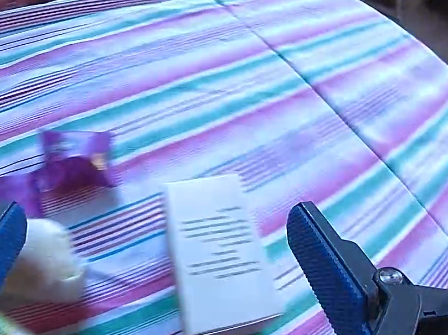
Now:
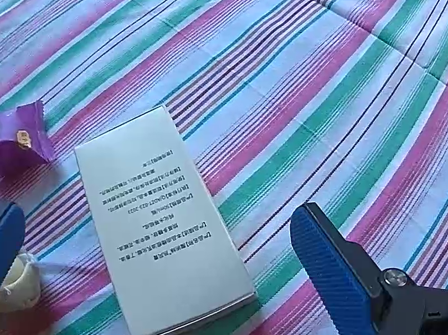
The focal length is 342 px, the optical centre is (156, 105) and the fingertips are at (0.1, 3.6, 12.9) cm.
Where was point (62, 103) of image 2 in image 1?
[129, 142]
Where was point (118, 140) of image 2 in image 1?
[202, 188]
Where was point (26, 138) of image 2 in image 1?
[100, 161]
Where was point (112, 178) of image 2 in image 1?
[193, 214]
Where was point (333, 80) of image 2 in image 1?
[346, 188]
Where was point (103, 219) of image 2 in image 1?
[180, 242]
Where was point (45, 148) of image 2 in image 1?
[109, 174]
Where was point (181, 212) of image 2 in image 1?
[242, 250]
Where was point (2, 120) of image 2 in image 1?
[80, 139]
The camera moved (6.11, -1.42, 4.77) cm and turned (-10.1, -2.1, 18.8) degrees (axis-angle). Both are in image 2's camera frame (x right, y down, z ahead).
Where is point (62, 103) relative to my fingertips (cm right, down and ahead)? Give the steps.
Same point in image 1: (129, 142)
Lens distortion: small
Corrected for the turn = (129, 142) rotated by (10.1, 2.1, -18.8) degrees = (145, 87)
Parallax in x = 145 - 62 = 83 px
Pixels from centre = 145 - 156 = -11 px
Depth = (focal length · move right - pixels from centre · move ahead) / parallax = (342 · 6.11 - (-11) · 4.77) / 83 = (2089.62 - (-52.47)) / 83 = 2142.09 / 83 = 25.8 cm
Right of the camera ≈ -7.3 cm
Down from the camera ≈ -0.2 cm
From the fingertips = (right, down, depth) - fingertips = (-7.3, -0.2, 25.8) - (0.1, 3.6, 12.9) = (-7.4, -3.8, 12.9) cm
Between the fingers? no
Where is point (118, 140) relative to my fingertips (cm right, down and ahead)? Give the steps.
Same point in image 1: (202, 188)
Lens distortion: small
Corrected for the turn = (202, 188) rotated by (10.1, 2.1, -18.8) degrees = (228, 107)
Parallax in x = 228 - 118 = 110 px
Pixels from centre = 228 - 156 = 72 px
Depth = (focal length · move right - pixels from centre · move ahead) / parallax = (342 · 6.11 - 72 · 4.77) / 110 = (2089.62 - 343.44) / 110 = 1746.18 / 110 = 15.9 cm
Right of the camera = (x - centre x) · depth / focal length = (118 - 156) · 15.9 / 342 = -1.8 cm
Down from the camera = (y - centre y) · depth / focal length = (140 - 105) · 15.9 / 342 = 1.6 cm
From the fingertips = (right, down, depth) - fingertips = (-1.8, 1.6, 15.9) - (0.1, 3.6, 12.9) = (-1.9, -2.0, 3.0) cm
Between the fingers? no
